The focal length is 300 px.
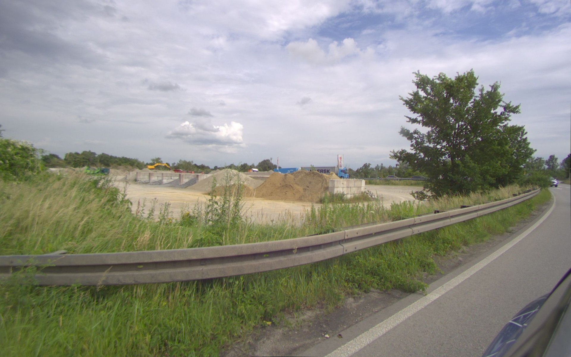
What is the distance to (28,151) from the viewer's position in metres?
7.80

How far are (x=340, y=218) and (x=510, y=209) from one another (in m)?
7.19

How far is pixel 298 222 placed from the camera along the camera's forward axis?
8191 millimetres

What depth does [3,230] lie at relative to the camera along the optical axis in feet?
13.1

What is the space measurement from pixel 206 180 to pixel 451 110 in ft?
135

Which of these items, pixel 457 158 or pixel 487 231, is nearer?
pixel 487 231

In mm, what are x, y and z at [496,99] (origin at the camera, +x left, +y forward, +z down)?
(-10865, 14904, -3666)

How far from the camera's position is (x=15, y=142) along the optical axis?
757 centimetres

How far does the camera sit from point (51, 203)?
4870 millimetres

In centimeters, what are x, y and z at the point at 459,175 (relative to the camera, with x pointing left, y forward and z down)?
(-968, 1606, 1)

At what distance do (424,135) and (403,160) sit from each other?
2.27 meters

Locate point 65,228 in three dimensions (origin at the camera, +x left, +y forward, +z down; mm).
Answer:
(2841, 3877, 678)

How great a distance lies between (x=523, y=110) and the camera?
48.5 ft

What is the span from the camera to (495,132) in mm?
15967

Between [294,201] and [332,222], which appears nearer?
[332,222]

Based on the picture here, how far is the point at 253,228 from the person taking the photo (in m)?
17.2

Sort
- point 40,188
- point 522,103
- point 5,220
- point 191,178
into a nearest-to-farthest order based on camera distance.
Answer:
1. point 5,220
2. point 40,188
3. point 522,103
4. point 191,178

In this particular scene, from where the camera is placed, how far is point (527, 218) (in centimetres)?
1066

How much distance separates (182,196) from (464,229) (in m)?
32.9

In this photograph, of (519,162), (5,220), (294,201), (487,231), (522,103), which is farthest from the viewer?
(519,162)

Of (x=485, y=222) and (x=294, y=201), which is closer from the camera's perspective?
(x=485, y=222)

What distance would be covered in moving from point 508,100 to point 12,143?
1956 centimetres

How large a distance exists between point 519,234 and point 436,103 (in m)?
9.99
